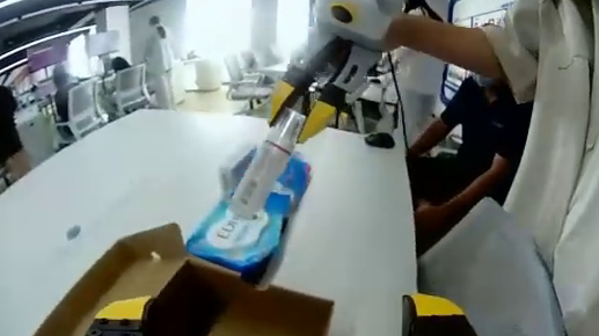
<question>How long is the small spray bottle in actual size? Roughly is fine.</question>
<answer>Approx. 12 centimeters</answer>
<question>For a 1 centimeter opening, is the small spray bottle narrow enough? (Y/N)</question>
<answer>N</answer>
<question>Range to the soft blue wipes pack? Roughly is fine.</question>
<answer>Approx. 32 centimeters</answer>
